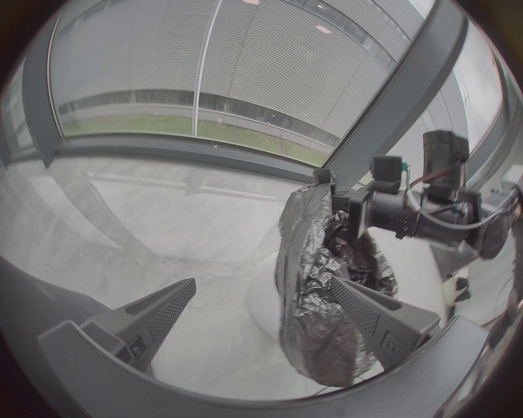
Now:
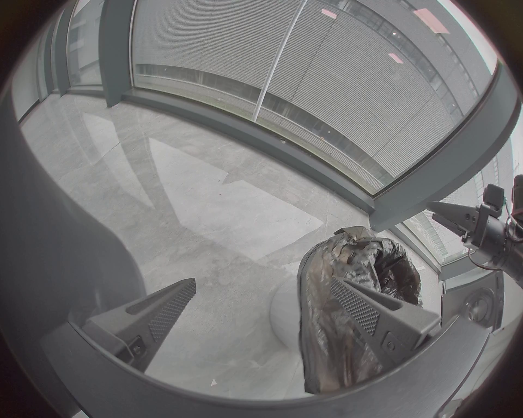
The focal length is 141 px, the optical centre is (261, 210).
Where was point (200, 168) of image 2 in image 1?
[143, 201]
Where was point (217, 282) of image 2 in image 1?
[191, 304]
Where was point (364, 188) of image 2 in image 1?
[311, 164]
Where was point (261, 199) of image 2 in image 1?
[208, 212]
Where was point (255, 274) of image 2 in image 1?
[223, 285]
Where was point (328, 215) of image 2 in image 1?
[280, 202]
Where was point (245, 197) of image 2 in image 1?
[192, 215]
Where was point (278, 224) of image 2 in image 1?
[231, 230]
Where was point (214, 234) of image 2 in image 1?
[173, 262]
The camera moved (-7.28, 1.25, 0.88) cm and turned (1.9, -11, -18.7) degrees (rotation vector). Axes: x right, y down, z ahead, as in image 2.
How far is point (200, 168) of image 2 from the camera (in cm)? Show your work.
Same point in image 1: (143, 201)
Lens distortion: too large to triangulate
Depth ≈ 38.4 cm
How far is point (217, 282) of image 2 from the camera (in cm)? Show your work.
Same point in image 1: (191, 304)
Lens distortion: too large to triangulate
Depth ≈ 27.5 cm
